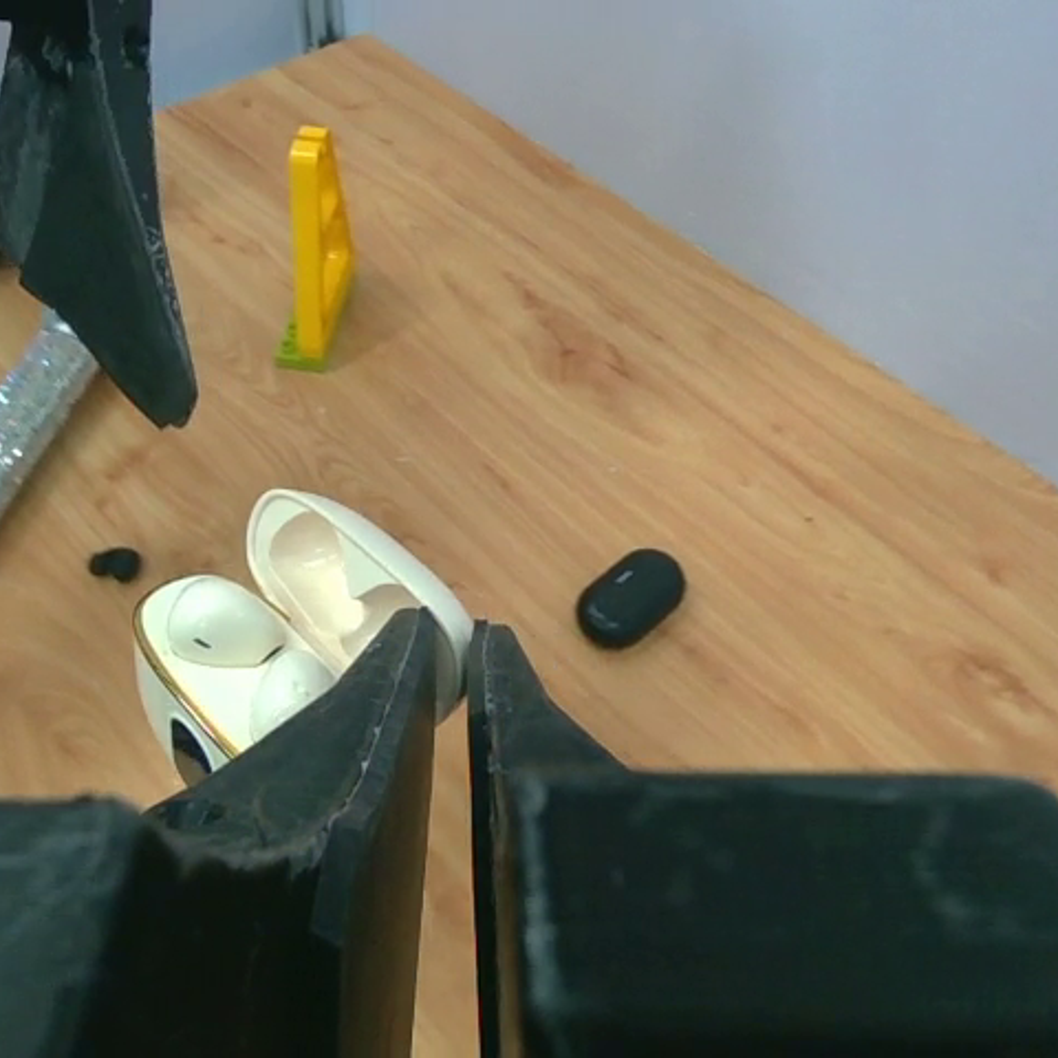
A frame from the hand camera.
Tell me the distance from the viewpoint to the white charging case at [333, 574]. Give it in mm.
Around 158 mm
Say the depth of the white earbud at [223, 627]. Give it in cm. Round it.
Around 15 cm
